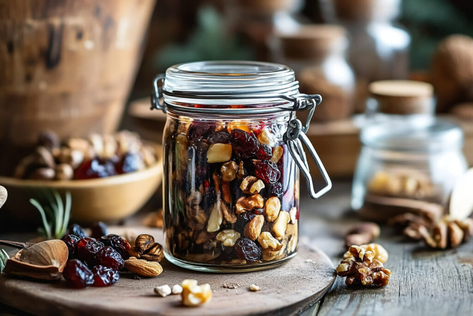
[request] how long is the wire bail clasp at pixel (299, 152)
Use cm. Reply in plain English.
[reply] 6.4 cm end to end.
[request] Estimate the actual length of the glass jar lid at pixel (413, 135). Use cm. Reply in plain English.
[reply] It measures roughly 8.1 cm.
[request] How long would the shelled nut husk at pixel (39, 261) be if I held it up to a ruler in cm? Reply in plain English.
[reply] around 4.1 cm
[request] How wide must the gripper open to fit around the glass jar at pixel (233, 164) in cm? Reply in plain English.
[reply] I'd put it at 9.7 cm.
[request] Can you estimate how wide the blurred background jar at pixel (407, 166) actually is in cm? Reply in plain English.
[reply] It measures about 10.2 cm.
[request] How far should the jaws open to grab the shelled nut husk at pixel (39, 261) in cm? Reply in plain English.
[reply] Approximately 2.2 cm.
